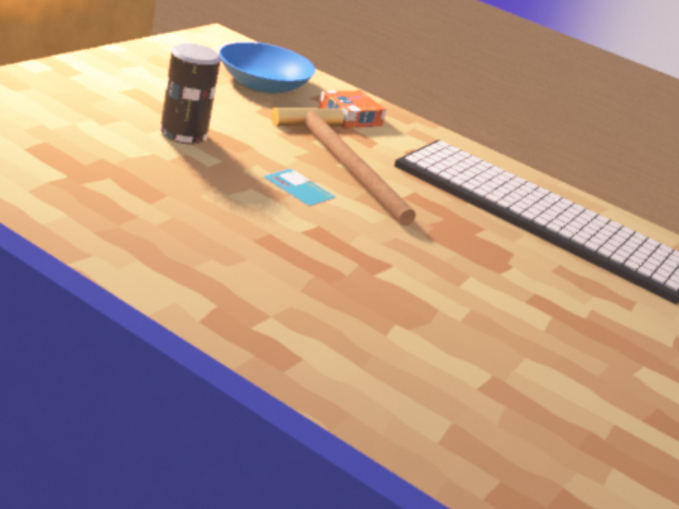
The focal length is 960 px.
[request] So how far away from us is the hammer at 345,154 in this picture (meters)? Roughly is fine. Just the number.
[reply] 1.3
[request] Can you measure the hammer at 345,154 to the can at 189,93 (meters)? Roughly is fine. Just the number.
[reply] 0.2
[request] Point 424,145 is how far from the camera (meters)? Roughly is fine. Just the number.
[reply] 1.4
